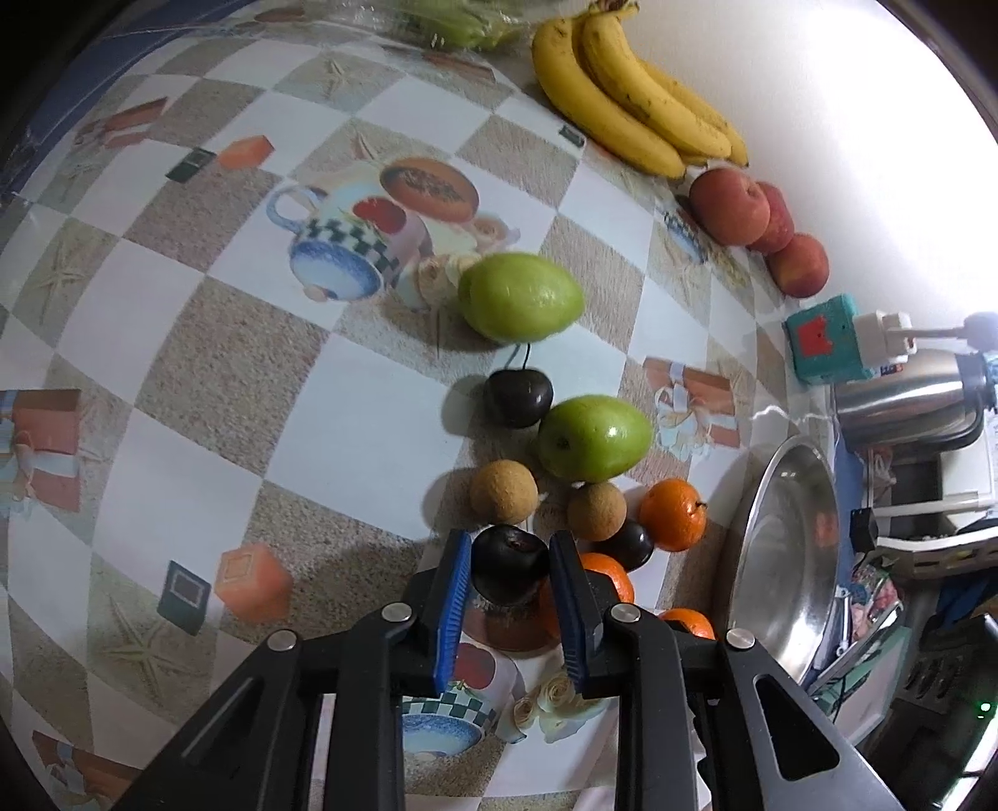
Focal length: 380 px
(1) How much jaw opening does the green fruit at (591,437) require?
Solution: About 3.4 cm.
